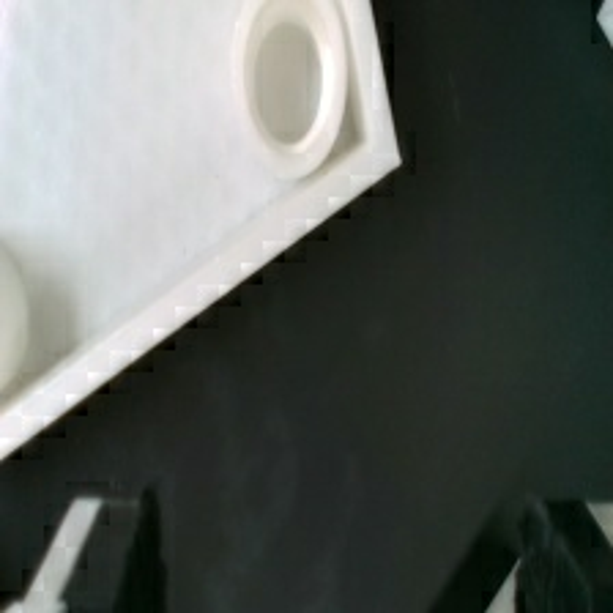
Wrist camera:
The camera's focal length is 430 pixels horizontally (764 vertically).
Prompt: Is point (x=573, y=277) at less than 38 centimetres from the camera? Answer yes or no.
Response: yes

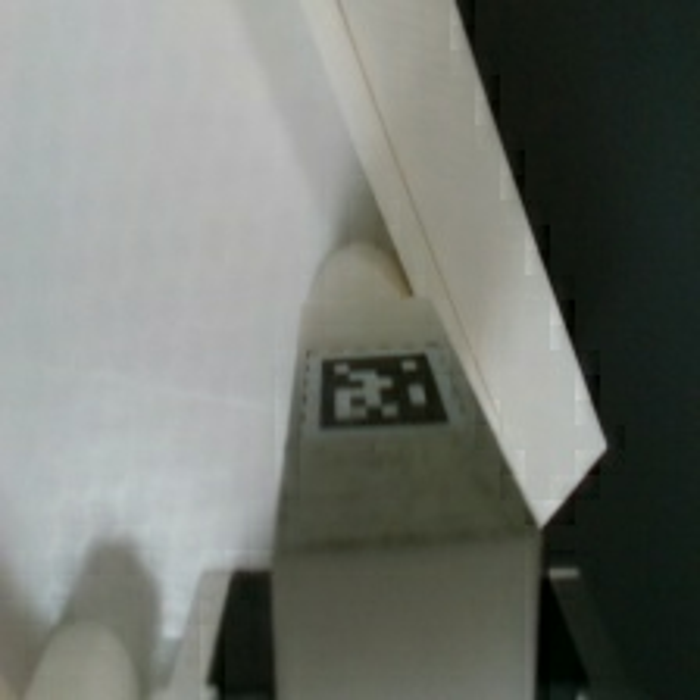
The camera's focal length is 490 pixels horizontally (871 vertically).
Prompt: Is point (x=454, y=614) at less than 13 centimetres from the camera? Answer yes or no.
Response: yes

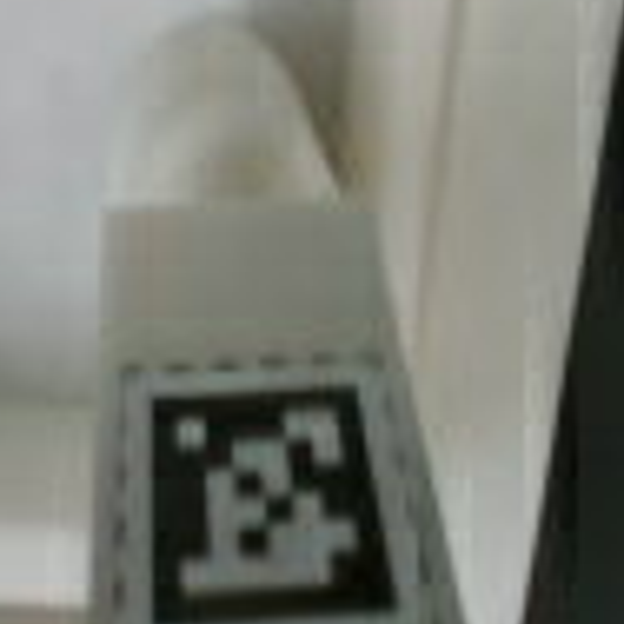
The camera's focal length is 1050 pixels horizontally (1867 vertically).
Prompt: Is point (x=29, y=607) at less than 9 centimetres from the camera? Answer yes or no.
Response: no

